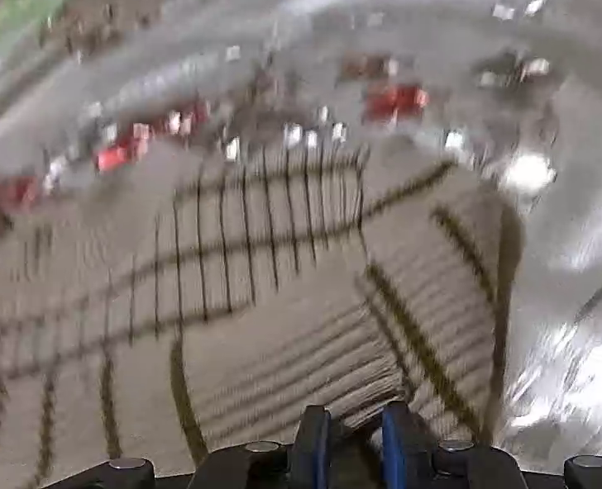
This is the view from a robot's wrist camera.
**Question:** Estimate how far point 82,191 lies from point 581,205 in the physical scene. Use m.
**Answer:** 0.246 metres

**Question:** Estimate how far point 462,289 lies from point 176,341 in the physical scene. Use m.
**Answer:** 0.090 metres

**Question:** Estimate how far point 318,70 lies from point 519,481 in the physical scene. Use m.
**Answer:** 0.280 metres

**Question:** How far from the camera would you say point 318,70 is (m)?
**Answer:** 0.326 metres

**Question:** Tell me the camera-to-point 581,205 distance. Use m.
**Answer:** 0.194 metres

